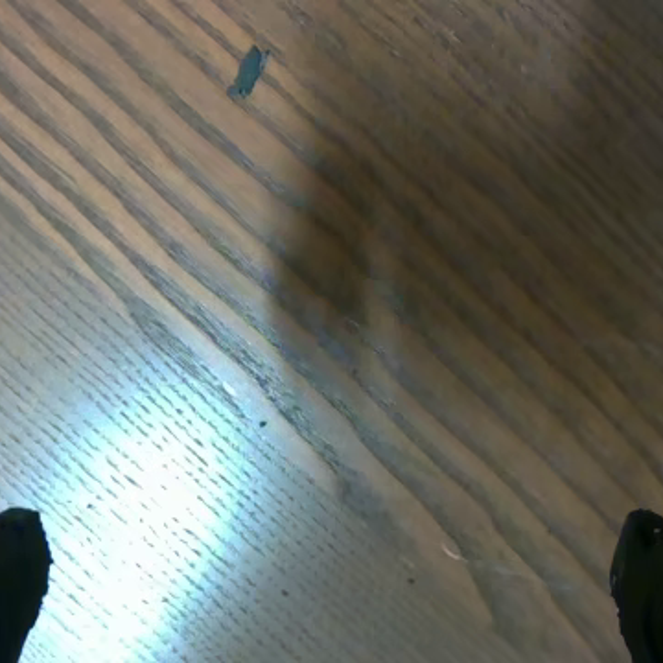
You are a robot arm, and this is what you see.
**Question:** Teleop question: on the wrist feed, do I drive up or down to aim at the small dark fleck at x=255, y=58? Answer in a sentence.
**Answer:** To be aimed dead at the small dark fleck at x=255, y=58, I should move in my camera view up.

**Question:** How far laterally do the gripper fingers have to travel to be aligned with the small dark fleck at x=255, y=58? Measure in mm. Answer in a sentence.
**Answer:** Taken left-right from the claw, the small dark fleck at x=255, y=58 is located 17 mm left.

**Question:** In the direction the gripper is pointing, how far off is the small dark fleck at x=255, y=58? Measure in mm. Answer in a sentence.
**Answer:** Only counting the approach direction, the small dark fleck at x=255, y=58 is forward of the fingertip plane by 109 mm.

